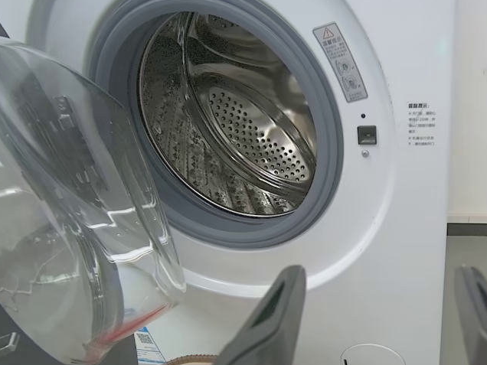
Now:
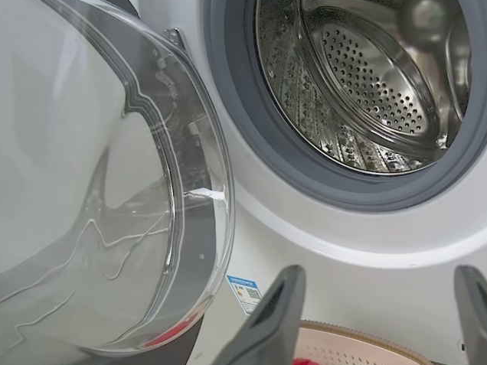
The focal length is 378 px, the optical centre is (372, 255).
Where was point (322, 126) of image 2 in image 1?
[212, 176]
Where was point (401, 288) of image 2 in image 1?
hidden
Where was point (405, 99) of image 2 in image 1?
[288, 151]
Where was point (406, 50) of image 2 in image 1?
[284, 111]
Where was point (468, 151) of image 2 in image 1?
[321, 196]
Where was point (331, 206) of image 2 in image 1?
[215, 246]
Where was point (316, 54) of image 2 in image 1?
[204, 113]
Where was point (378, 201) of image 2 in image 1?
[258, 238]
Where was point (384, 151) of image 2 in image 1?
[272, 196]
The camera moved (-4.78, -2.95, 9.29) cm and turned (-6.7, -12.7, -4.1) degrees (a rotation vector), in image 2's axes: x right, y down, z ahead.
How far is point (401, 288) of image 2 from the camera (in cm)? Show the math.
Match in image 1: hidden, so can't triangulate
Depth by eye ≈ 53.4 cm
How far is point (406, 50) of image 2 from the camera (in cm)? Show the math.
Match in image 1: (284, 111)
Lens distortion: small
With the camera's turn undone = (284, 111) rotated by (6.7, 12.7, 4.1) degrees = (379, 59)
Disparity in x = 379 − 406 = -27 px
Pixels from centre = 379 − 372 = 7 px
Depth = (focal length × move right − pixels from centre × move ahead) / disparity = (378 × (-4.78) − 7 × 9.29) / (-27) = (-1806.84 − 65.03) / (-27) = -1871.87 / (-27) = 69.3 cm
